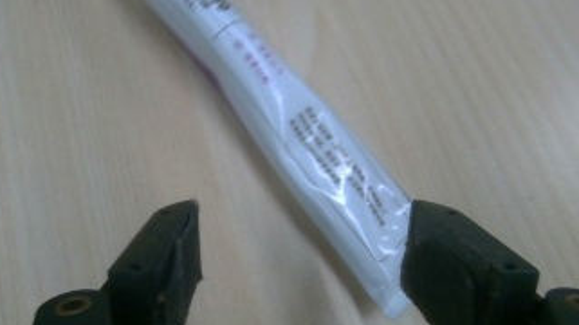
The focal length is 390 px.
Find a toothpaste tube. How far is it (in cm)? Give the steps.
Pixel: (354, 201)
Edges: (263, 153), (325, 106)
Span in pixels = √((325 − 263)² + (153 − 106)²) = 78 px
True span ≈ 3.2 cm
Distance from the camera = focal length × true span / span in pixels = 390 × 3.2 / 78 = 16.0 cm
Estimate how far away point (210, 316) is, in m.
0.153
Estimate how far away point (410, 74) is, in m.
0.191
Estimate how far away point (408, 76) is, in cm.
19.0
